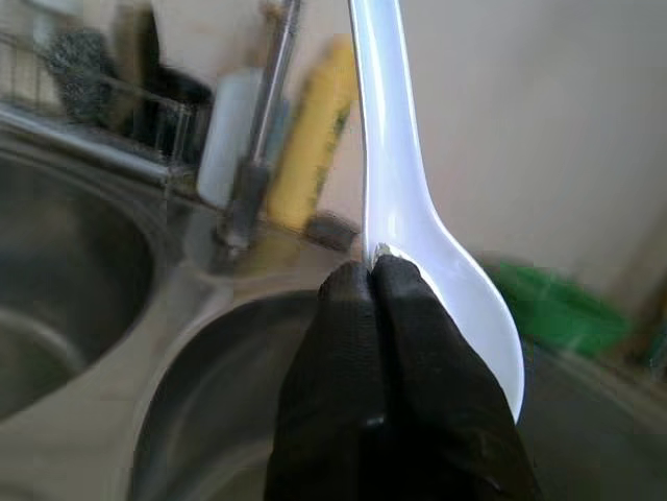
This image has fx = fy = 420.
How much farther pixel 283,167 is than pixel 42,431 from the camera: 267 millimeters.
The picture puts pixel 183,72 at a depth of 410 millimeters.
The vector from pixel 183,72 to pixel 370,139 has a length of 353 millimeters.
Pixel 45,172 is at a depth of 376 millimeters.
The Euclidean distance from pixel 127,166 to pixel 283,167 measures 149 millimeters.
Comparing pixel 370,139 and pixel 127,166, the smaller distance from the camera belongs to pixel 370,139.
Relative to the camera, pixel 511,281 sits at a depth of 410 millimeters.
